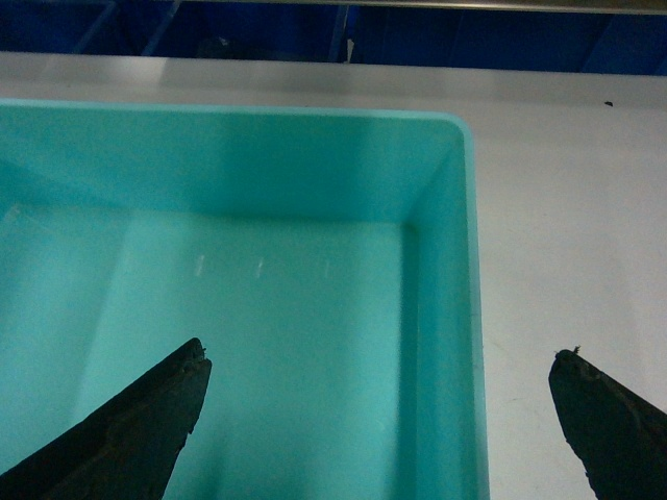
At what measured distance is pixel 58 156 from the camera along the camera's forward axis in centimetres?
24.7

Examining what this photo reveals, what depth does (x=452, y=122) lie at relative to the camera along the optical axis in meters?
0.20

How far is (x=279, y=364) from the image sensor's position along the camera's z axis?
0.25m

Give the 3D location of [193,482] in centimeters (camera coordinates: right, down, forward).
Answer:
(-8.1, 12.2, 22.7)

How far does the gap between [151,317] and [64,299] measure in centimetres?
6.3

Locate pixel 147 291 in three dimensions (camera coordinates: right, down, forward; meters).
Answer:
(-0.128, 0.022, 0.274)

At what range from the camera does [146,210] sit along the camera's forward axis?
29.6 centimetres

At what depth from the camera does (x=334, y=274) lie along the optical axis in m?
0.27

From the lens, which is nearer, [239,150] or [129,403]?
[129,403]

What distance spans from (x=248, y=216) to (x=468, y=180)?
16.1 centimetres

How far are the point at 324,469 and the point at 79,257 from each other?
0.21m

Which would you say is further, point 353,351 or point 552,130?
point 552,130

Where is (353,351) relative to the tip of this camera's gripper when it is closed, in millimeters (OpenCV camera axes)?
(-2, 33, 152)

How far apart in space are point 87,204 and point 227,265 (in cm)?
11.3

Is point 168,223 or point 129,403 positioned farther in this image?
point 168,223

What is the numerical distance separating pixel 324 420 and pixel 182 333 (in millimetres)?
103

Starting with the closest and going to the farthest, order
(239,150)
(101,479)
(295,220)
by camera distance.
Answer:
(101,479)
(239,150)
(295,220)

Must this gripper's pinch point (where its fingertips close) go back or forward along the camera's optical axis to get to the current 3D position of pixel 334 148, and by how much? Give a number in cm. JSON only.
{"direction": "forward", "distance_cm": 12.2}

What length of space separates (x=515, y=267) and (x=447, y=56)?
45.6cm

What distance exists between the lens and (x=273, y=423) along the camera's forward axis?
0.24m

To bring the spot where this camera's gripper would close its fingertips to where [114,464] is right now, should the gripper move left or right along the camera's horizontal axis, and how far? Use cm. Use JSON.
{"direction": "left", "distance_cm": 4.6}

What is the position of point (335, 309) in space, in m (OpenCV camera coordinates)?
(-0.005, 0.032, 0.264)

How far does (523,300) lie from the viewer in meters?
0.26

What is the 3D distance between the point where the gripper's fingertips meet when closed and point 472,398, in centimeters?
6.0

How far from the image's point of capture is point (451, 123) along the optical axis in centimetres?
19.7

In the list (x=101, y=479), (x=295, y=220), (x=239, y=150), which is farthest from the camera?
(x=295, y=220)

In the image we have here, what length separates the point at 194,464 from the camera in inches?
9.06
